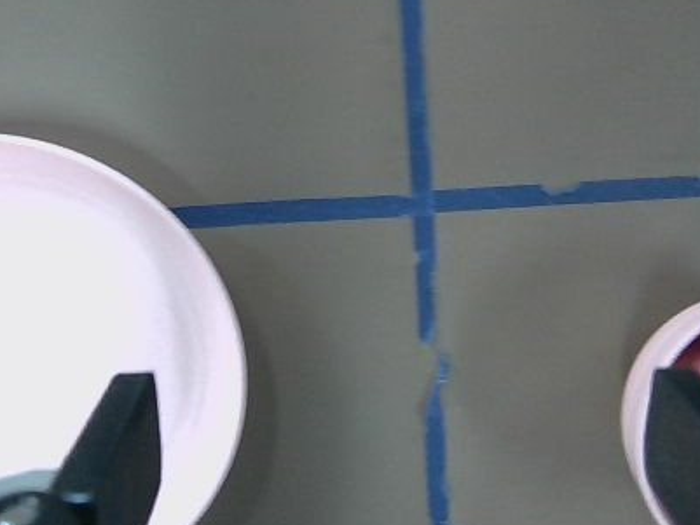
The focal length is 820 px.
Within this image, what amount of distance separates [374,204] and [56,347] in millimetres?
150

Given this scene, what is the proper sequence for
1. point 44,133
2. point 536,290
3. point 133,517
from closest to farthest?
point 133,517, point 44,133, point 536,290

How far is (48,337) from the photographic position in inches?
13.84

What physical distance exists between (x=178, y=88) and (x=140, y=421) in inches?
9.09

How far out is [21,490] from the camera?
112mm

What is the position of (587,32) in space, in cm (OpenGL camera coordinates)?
(10.3, 10.0, -35.0)

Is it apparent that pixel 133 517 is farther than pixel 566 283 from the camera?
No

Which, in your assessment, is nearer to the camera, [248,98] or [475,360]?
[248,98]

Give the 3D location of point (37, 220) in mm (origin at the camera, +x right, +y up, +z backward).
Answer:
(-130, 17, -338)

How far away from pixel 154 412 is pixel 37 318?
0.23 m

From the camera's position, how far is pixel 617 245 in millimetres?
371

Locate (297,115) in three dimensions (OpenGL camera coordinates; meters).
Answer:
(-0.022, 0.063, -0.347)

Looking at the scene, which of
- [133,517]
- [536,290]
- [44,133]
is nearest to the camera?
[133,517]

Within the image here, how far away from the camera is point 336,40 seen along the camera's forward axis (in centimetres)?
34.2

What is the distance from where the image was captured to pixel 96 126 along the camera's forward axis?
0.34 meters

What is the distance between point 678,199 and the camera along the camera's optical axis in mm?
369

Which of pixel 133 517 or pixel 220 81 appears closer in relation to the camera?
pixel 133 517

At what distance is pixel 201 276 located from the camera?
0.33 m

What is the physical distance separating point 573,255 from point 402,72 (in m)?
0.11

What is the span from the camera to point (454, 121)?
0.35 m

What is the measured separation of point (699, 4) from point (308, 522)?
29.1 centimetres

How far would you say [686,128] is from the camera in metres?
0.36

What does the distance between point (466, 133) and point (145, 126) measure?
0.453 feet
